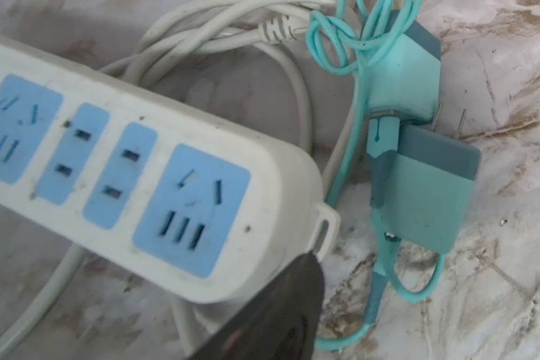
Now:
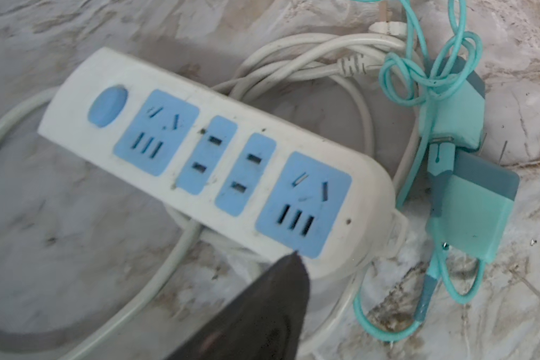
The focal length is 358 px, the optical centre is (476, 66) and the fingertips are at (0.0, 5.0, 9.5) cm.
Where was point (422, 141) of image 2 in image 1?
[357, 117]
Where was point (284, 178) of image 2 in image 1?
[168, 178]
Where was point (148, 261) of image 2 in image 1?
[43, 276]
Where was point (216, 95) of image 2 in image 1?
[88, 77]
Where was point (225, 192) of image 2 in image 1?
[96, 200]
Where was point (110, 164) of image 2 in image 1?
out of view
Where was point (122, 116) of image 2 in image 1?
out of view
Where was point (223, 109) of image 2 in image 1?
[93, 95]
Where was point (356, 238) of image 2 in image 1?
[259, 249]
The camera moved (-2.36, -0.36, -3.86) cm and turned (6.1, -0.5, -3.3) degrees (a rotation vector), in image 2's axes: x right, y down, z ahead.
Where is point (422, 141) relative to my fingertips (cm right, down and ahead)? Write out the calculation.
In image 1: (357, 117)
Lens distortion: small
Corrected for the turn = (357, 117) rotated by (-6.1, 0.5, 3.3) degrees = (354, 149)
Disparity in x = 354 - 422 = -68 px
Pixels from centre = 354 - 476 = -122 px
Depth = (focal length × move right - pixels from centre × move ahead) / disparity = (358 × (-2.36) - (-122) × (-3.86)) / (-68) = (-844.88 - 470.92) / (-68) = -1315.8 / (-68) = 19.3 cm
Right of the camera ≈ -2.9 cm
Down from the camera ≈ 3.8 cm
From the fingertips = (right, down, depth) - fingertips = (-2.9, 3.8, 19.3) - (0.0, 5.0, 9.5) = (-2.9, -1.2, 9.8) cm
Between the fingers? no
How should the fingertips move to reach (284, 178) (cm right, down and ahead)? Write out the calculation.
In image 1: (168, 178)
Lens distortion: small
Corrected for the turn = (168, 178) rotated by (-6.1, 0.5, 3.3) degrees = (155, 202)
Disparity in x = 155 - 284 = -129 px
Pixels from centre = 155 - 476 = -321 px
Depth = (focal length × move right - pixels from centre × move ahead) / disparity = (358 × (-2.36) - (-321) × (-3.86)) / (-129) = (-844.88 - 1239.06) / (-129) = -2083.94 / (-129) = 16.2 cm
Right of the camera ≈ -8.7 cm
Down from the camera ≈ 4.7 cm
From the fingertips = (right, down, depth) - fingertips = (-8.7, 4.7, 16.2) - (0.0, 5.0, 9.5) = (-8.7, -0.3, 6.7) cm
Between the fingers? no
